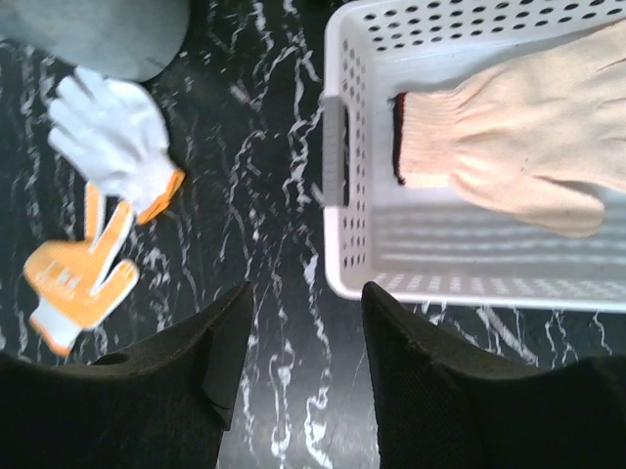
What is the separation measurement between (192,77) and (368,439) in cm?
41.1

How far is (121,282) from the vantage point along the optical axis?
0.446 metres

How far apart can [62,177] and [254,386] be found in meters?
0.360

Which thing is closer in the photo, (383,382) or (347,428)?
(383,382)

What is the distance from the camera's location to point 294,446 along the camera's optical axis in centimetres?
38.2

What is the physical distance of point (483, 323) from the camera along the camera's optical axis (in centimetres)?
32.0

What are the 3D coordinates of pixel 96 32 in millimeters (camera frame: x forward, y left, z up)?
(348, 200, 190)

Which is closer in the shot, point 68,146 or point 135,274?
point 135,274

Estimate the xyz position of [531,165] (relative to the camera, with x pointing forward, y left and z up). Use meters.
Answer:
(0.297, -0.170, 0.057)

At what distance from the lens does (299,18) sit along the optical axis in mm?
372

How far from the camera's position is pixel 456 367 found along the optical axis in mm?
66

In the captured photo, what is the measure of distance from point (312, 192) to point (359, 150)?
0.233 ft

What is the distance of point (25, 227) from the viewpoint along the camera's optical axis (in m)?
0.511

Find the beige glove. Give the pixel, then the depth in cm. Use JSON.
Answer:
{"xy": [509, 147], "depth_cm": 30.5}

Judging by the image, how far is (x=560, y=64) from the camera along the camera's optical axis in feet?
0.958

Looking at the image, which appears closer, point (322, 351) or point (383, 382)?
point (383, 382)

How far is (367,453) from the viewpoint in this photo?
0.357 metres

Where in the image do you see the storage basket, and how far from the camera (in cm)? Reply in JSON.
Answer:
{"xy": [337, 195], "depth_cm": 27.8}

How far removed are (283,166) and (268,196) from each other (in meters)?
0.034

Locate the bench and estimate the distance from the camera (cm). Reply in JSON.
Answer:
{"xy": [264, 254], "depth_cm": 38.9}
